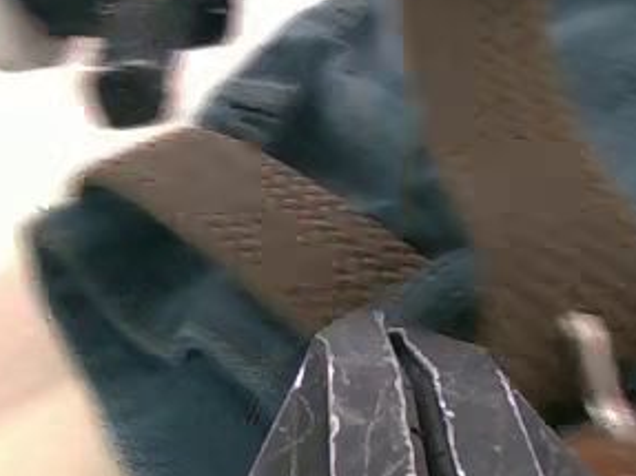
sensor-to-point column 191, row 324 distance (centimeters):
18.9
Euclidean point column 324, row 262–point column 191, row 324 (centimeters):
3.9
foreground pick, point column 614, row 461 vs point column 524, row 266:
point column 614, row 461
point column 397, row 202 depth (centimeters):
19.8
